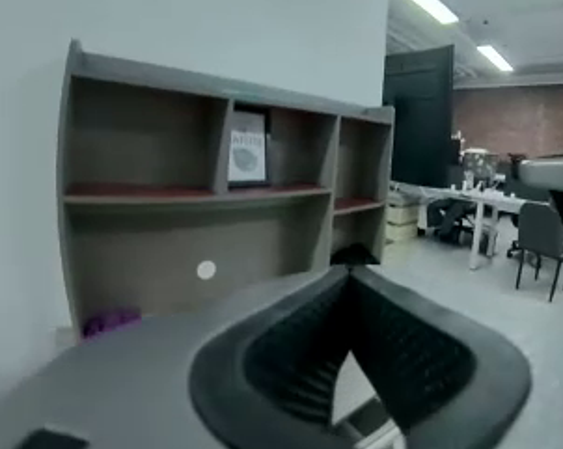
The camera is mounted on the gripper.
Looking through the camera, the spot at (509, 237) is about 309.3 centimetres away.
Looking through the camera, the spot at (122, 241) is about 65.0 centimetres away.
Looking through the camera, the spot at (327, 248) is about 82.7 centimetres away.
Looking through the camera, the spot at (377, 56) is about 87.5 centimetres away.
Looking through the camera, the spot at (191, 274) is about 76.3 centimetres away.
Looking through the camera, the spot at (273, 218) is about 84.8 centimetres away.
